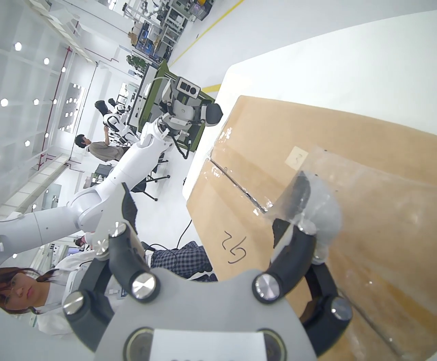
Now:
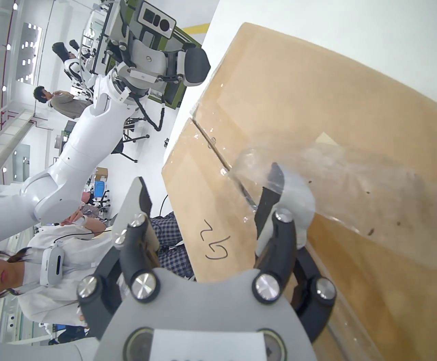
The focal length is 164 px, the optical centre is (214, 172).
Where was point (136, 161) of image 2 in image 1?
[156, 200]
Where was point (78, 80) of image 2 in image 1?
[113, 130]
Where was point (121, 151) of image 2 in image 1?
[143, 190]
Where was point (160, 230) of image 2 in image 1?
[176, 259]
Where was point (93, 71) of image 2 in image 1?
[128, 123]
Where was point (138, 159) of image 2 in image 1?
[158, 197]
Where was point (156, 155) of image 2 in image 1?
[175, 193]
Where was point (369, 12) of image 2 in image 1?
[324, 71]
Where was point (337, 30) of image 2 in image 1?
[304, 86]
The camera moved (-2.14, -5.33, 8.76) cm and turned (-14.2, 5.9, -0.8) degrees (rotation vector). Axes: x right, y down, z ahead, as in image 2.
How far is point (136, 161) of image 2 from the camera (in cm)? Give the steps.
Same point in image 1: (156, 200)
Lens distortion: small
Without the rotation = (156, 200) rotated by (14.2, -5.9, 0.8) degrees = (137, 158)
Disparity in y = 158 − 161 = -3 px, too small to triangulate
Depth ≈ 256.3 cm
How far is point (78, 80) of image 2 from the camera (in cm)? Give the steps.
Same point in image 1: (113, 130)
Lens distortion: too large to triangulate
Depth ≈ 215.6 cm
